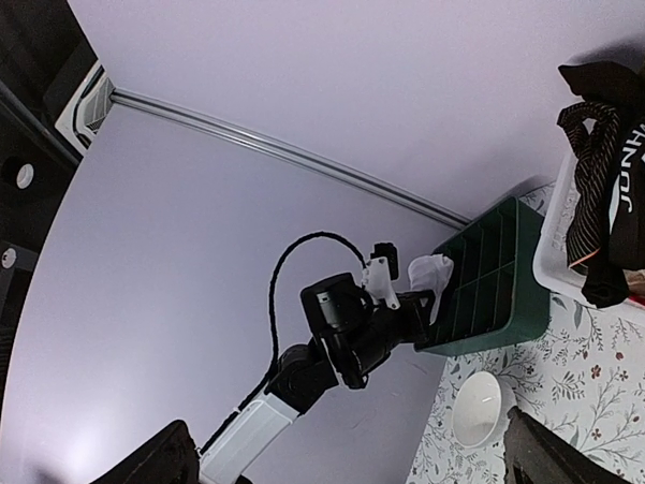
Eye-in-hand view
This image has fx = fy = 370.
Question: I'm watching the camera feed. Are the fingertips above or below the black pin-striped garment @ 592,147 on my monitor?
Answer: below

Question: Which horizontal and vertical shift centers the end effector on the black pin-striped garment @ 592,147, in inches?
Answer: right by 9.8 in, then up by 2.3 in

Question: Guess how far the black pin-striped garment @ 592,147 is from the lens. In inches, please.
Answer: 11.8 in

